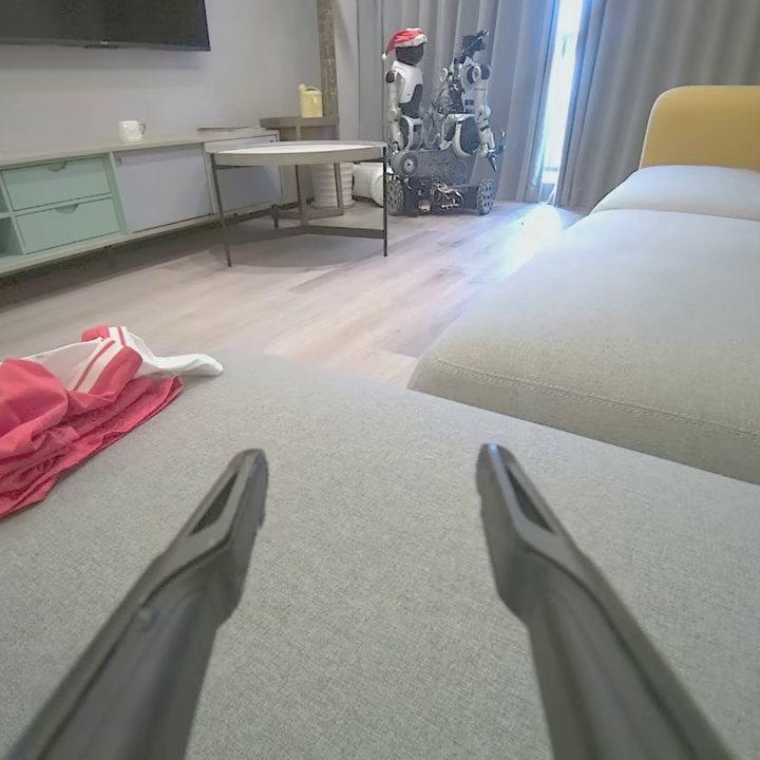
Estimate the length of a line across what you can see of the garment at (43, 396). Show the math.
Physical span ≈ 9.4 cm
Edges: (17, 359), (87, 458)
Span in the image = √((87 - 17)² + (458 - 359)²) = 121 px
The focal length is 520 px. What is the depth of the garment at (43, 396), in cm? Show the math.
Depth = focal length × physical span / span in the image = 520 × 9.4 / 121 = 40.4 cm
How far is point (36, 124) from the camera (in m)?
2.094
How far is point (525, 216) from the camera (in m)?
3.132
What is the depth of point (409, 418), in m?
0.471
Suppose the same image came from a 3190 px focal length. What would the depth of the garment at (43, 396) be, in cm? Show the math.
Depth = focal length × physical span / span in the image = 3190 × 9.4 / 121 = 247.8 cm
